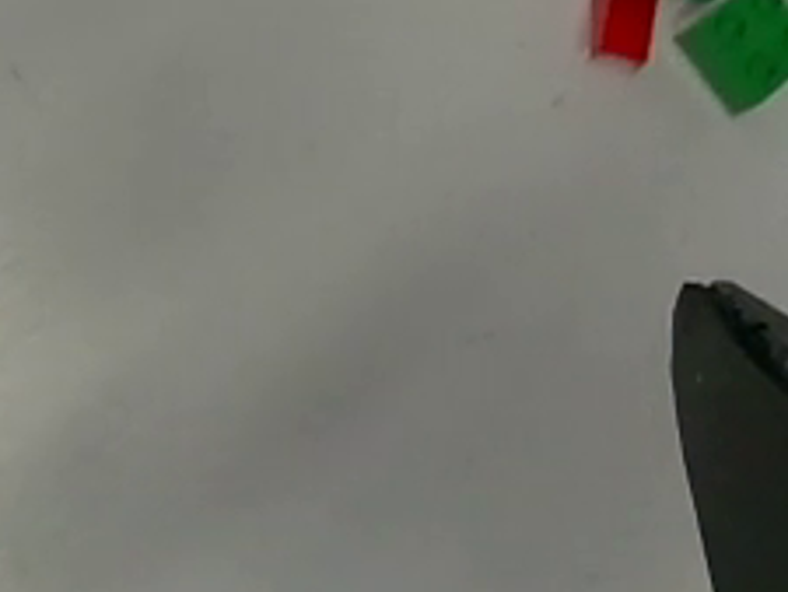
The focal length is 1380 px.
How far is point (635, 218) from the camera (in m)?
0.43
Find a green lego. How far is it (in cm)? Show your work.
Location: (747, 43)
Edge pixels: (719, 3), (780, 84)
Size in the image = √((780 - 719)² + (84 - 3)²) = 101 px
Actual size ≈ 3.1 cm
Distance = focal length · actual size / size in the image = 1380 · 3.1 / 101 = 42.4 cm
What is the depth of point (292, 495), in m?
0.39
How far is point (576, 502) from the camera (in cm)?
40.7
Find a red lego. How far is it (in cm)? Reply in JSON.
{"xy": [621, 22], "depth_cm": 41.7}
